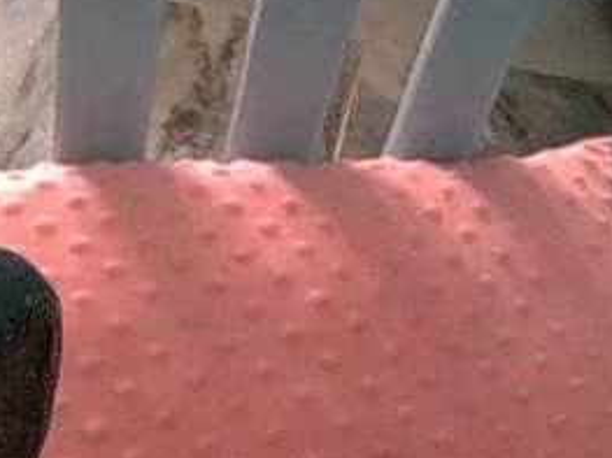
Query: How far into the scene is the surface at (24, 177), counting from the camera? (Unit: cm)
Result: 42.6 cm
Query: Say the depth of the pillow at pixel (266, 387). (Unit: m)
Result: 0.376 m
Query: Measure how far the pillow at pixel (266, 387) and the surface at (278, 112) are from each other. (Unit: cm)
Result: 14.8 cm
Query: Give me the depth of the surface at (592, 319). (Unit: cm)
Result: 43.4 cm
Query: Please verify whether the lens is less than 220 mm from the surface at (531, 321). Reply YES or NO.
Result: NO
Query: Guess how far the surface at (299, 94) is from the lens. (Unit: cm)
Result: 45.7 cm
